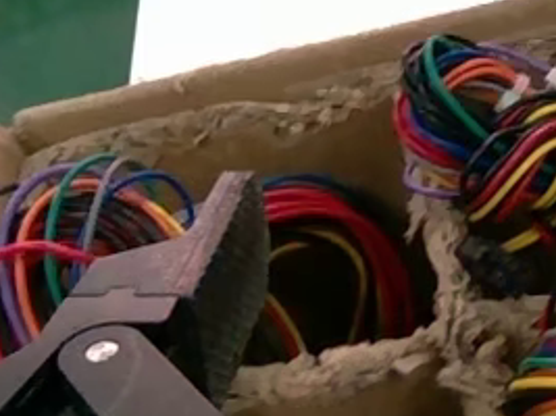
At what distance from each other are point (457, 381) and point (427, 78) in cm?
6.3

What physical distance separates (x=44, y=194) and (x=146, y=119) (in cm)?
6.6

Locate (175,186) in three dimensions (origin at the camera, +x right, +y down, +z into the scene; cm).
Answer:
(-2.1, -0.5, 20.5)

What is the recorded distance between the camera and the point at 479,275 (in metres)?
0.192

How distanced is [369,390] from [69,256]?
2.55 inches

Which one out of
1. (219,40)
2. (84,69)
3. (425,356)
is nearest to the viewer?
(425,356)

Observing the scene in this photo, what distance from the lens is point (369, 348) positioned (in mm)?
194

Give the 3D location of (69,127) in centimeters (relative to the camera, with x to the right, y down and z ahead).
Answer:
(-5.2, -2.1, 25.1)

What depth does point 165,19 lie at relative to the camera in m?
0.769

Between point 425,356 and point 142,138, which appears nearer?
point 425,356

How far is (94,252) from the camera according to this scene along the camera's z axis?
0.601 ft

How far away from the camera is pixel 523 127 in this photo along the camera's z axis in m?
0.194

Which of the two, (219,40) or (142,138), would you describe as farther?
(219,40)

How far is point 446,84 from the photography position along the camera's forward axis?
196mm

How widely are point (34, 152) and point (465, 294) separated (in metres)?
0.123

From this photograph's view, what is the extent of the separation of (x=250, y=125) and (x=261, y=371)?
0.236 ft

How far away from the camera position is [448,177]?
0.655 ft

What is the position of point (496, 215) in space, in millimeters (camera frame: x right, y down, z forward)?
(49, 2, 201)

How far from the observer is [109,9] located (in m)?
2.137

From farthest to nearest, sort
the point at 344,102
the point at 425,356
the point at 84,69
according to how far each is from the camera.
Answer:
the point at 84,69
the point at 344,102
the point at 425,356

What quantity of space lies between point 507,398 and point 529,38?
102 millimetres

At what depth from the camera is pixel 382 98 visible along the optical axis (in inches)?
9.33
